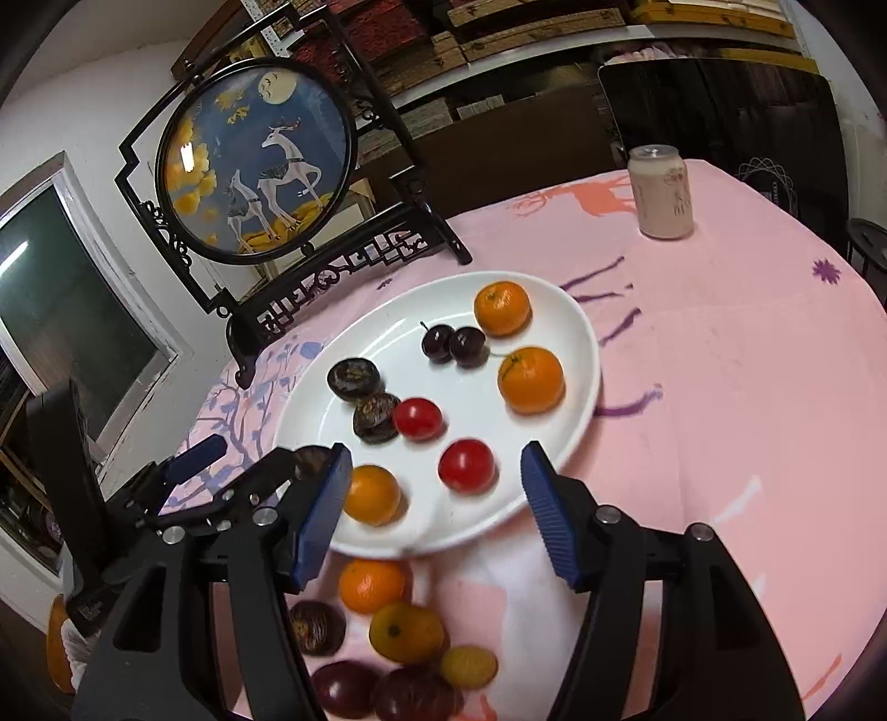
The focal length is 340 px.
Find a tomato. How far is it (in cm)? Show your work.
Position in the image: (467, 465)
Edge pixels: (443, 453), (495, 481)
Span in the image = sqrt((495 - 443)**2 + (481 - 453)**2) = 59 px
Actual span ~ 3.2 cm
Depth = focal length * actual span / span in the image = 340 * 3.2 / 59 = 18.4 cm
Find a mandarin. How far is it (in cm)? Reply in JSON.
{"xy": [406, 633], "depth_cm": 11.5}
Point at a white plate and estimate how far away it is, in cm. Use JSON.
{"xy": [577, 355], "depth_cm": 20.6}
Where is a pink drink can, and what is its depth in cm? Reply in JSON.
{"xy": [661, 192], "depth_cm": 24.2}
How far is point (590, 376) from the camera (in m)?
0.178
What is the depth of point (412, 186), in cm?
42.4
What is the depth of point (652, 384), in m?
0.183
